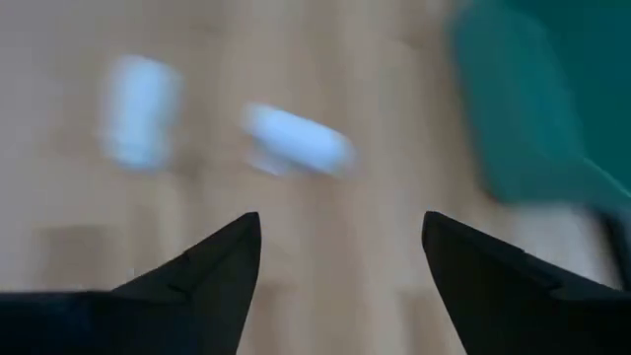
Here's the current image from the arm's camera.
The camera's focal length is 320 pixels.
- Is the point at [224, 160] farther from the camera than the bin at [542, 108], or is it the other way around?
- the bin at [542, 108]
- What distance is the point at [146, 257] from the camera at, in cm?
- 22.1 cm
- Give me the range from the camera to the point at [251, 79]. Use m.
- 0.276 m
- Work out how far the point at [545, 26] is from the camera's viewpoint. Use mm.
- 393 mm
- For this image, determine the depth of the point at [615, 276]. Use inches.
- 13.7 in
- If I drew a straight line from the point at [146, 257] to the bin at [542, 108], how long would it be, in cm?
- 44.0 cm
